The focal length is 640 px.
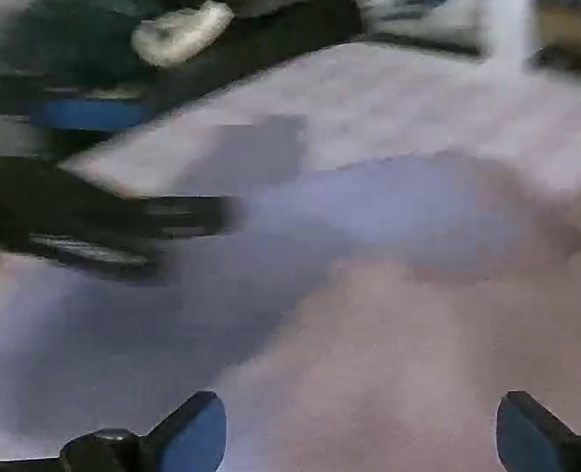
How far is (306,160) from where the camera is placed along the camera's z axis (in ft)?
1.602

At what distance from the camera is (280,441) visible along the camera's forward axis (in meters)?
0.259

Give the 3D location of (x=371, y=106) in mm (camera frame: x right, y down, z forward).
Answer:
(69, -113, 557)

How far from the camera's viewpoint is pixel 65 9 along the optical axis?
2.293 ft

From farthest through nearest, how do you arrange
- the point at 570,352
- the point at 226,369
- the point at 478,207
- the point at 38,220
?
1. the point at 478,207
2. the point at 226,369
3. the point at 570,352
4. the point at 38,220

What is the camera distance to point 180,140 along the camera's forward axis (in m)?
0.569

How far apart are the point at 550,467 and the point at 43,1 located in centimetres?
77.1

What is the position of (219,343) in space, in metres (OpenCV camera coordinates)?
(-0.035, 0.052, 0.316)

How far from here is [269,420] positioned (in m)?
0.269

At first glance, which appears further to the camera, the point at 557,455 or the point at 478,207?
the point at 478,207

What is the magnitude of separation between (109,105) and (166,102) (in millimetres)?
280

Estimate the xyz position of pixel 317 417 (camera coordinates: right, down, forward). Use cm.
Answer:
(1.1, 7.6, 26.5)

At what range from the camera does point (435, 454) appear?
9.35 inches

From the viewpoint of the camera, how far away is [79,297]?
14.77 inches

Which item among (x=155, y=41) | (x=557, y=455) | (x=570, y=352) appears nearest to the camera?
(x=557, y=455)

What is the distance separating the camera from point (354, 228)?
376mm

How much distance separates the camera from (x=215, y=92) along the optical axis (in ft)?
2.136

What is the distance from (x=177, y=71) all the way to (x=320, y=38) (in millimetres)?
175

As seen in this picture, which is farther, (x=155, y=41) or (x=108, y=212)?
(x=155, y=41)

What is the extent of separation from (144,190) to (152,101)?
15.8 centimetres

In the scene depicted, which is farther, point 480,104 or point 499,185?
point 480,104

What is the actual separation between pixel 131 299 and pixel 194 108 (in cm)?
31.2

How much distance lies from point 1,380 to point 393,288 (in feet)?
0.720
